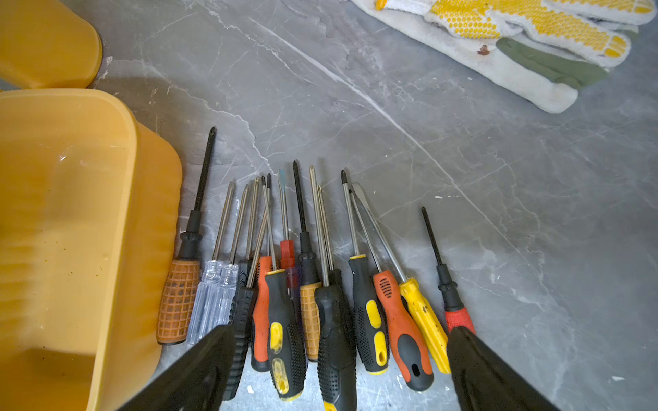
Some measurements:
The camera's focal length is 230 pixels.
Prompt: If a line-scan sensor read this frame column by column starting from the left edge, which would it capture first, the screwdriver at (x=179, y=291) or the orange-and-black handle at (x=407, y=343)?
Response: the screwdriver

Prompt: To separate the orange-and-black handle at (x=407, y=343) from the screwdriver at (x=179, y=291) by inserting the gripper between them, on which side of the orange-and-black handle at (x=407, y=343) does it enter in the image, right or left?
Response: left

